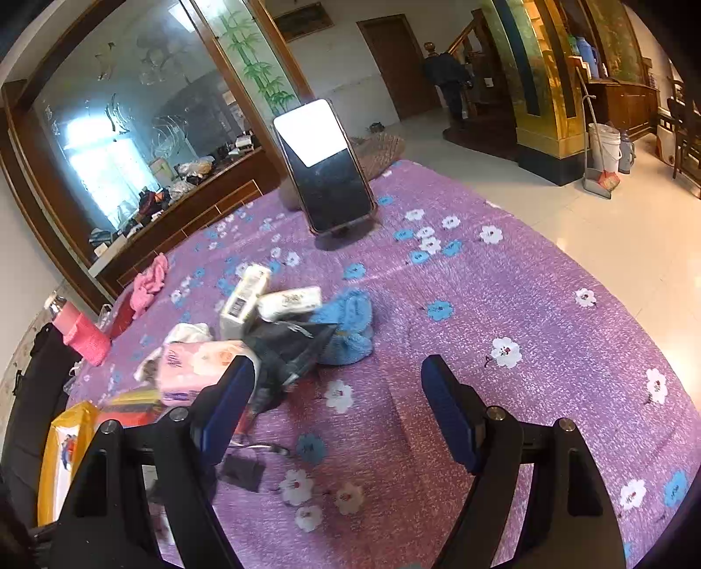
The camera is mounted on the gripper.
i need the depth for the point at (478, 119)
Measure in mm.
2278 millimetres
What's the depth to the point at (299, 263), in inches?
12.7 inches
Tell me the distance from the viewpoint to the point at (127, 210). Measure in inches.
44.4 inches
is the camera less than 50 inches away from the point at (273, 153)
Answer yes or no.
yes
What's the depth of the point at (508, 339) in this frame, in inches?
5.9 inches
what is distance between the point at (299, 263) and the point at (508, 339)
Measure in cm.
24.4 centimetres
